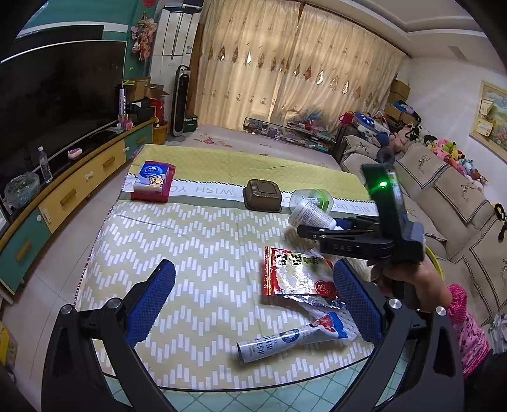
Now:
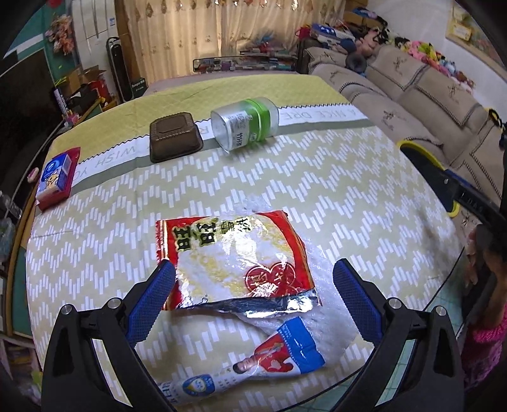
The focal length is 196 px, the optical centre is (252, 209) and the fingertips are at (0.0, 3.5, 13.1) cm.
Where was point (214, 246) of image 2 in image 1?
[301, 267]
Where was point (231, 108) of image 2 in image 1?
[306, 192]
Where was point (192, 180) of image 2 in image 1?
[276, 230]
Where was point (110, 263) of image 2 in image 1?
[215, 263]
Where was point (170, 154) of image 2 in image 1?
[261, 208]
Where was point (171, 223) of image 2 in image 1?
[274, 250]
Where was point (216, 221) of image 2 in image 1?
[300, 255]
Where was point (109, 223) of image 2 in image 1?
[214, 237]
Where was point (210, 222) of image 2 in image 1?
[298, 255]
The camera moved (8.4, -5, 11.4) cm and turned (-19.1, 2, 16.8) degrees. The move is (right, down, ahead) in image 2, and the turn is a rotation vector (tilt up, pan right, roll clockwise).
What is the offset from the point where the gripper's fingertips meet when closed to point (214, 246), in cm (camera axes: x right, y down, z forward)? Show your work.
Match in image 1: (301, 267)
Lens distortion: too large to triangulate
Depth by eye: about 12.8 cm
Right of the camera = (x - centre x) * depth / focal length = (214 - 252) * 12.8 / 196 = -2.5 cm
Down from the camera = (y - centre y) * depth / focal length = (246 - 209) * 12.8 / 196 = 2.4 cm
From the fingertips = (right, down, depth) - fingertips = (-2.5, 2.4, 12.8) - (0.0, 3.5, 13.1) = (-2.5, -1.1, -0.3) cm
Is that point where the fingertips would close? maybe
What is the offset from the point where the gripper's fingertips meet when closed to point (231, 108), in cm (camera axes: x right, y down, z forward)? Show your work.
Match in image 1: (306, 192)
Lens distortion: too large to triangulate
Depth by eye: about 19.4 cm
Right of the camera: about -2.3 cm
Down from the camera: about -11.1 cm
From the fingertips = (right, down, depth) - fingertips = (-2.3, -11.1, 19.4) - (0.0, 3.5, 13.1) = (-2.3, -14.6, 6.3) cm
Is that point where the fingertips would close? no
